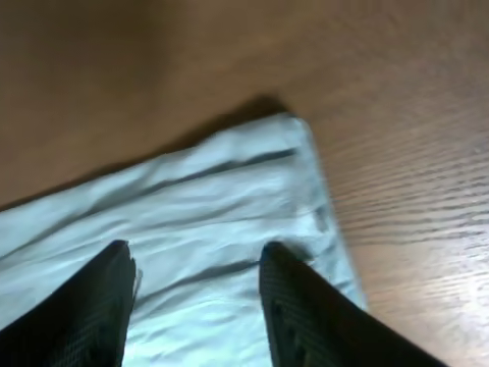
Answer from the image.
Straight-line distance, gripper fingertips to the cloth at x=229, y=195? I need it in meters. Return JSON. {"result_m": 0.111}
